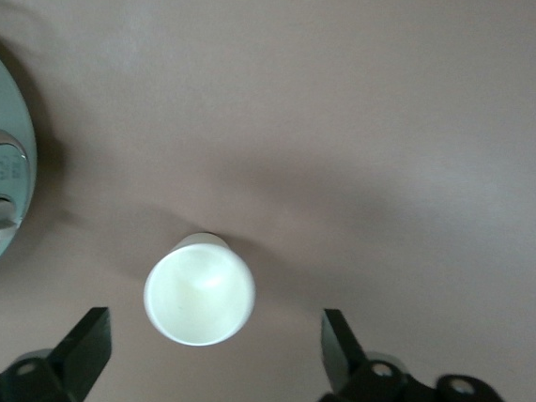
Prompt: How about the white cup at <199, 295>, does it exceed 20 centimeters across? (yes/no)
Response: no

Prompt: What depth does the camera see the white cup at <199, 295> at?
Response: ~27.3 centimeters

